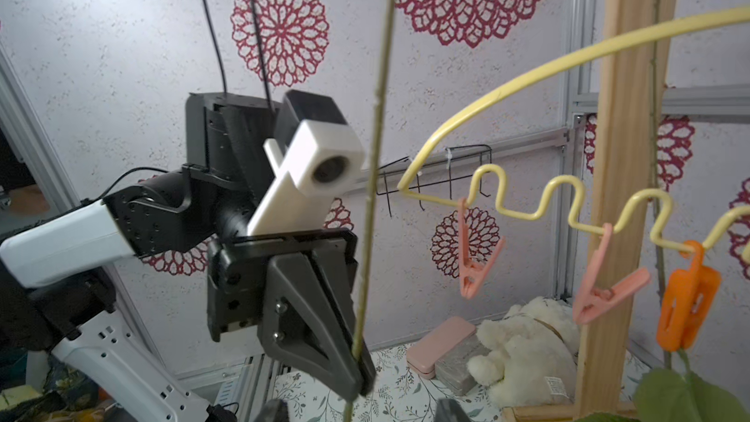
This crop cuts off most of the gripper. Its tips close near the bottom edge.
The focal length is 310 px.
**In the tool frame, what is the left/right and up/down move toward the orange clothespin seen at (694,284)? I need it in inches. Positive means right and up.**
(8.3, -1.0)

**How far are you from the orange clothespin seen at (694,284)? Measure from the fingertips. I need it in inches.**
9.4

